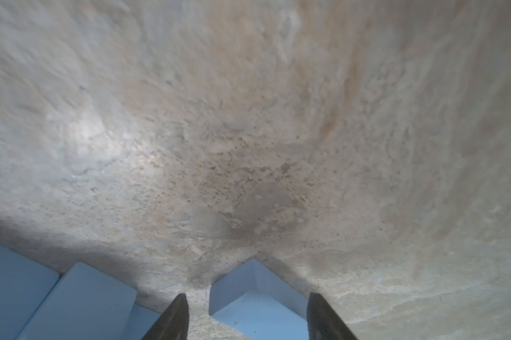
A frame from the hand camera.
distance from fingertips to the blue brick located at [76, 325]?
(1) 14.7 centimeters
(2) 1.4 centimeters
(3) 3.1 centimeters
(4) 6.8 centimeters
4

